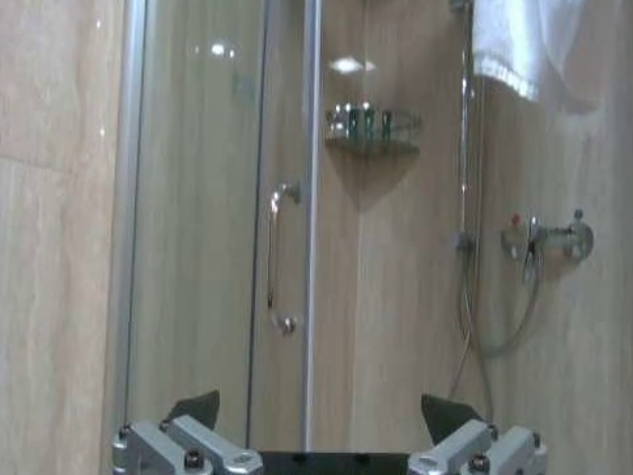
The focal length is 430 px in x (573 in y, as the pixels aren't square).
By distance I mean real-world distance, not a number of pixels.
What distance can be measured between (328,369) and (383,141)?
0.566 m

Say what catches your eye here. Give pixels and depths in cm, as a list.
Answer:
- hanging towel (523,17): 53.7 cm

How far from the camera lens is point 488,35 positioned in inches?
21.38

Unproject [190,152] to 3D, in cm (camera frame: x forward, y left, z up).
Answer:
(70.3, 20.9, 10.5)

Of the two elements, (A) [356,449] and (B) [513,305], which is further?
(A) [356,449]

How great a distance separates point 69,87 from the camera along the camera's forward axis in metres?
0.778

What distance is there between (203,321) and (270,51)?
0.326 meters

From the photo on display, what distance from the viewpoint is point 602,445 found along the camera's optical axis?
1016 mm

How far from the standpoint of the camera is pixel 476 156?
1.251m

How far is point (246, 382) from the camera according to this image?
595mm

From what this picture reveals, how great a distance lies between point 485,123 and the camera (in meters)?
1.247

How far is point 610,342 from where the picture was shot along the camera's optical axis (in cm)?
103.0

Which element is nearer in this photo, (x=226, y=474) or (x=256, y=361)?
(x=226, y=474)

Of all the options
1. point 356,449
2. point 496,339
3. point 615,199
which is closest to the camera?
point 615,199

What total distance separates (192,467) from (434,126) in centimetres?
132.0

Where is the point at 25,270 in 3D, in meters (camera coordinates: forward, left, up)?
(0.714, 0.501, -0.042)

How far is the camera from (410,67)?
1423 mm

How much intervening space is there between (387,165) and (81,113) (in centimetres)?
93.7
